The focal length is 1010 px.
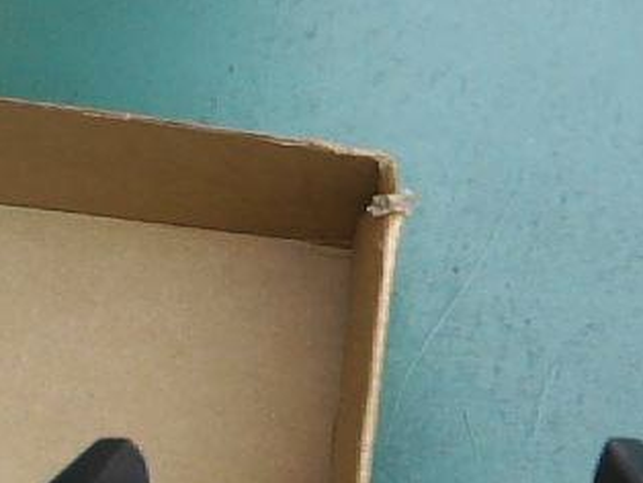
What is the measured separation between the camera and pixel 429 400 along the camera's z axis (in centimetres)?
35.3

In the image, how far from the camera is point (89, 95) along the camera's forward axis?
0.376 meters

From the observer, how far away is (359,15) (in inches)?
15.03

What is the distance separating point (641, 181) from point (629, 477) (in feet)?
0.920

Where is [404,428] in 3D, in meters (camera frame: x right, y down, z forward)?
(0.029, 0.065, 0.351)

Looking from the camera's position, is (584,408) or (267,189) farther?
(584,408)

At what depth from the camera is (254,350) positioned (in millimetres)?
356

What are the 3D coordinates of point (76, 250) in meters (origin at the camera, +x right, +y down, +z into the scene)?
(-0.087, 0.003, 0.364)

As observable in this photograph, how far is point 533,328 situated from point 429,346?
0.038 m

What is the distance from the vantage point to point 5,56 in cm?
38.0

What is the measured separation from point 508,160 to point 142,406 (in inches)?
6.22

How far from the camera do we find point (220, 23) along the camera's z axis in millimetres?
381

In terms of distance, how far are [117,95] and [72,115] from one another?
125 millimetres

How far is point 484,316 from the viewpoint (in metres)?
0.359

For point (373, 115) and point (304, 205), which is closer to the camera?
point (304, 205)

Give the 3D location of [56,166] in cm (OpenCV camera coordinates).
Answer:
(-7.9, -2.2, 30.6)

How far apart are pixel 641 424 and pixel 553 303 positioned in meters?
0.051

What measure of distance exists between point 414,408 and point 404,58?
0.130 metres

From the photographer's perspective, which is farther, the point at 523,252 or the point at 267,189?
the point at 523,252

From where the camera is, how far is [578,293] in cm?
36.0

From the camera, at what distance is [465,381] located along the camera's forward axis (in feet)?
1.162
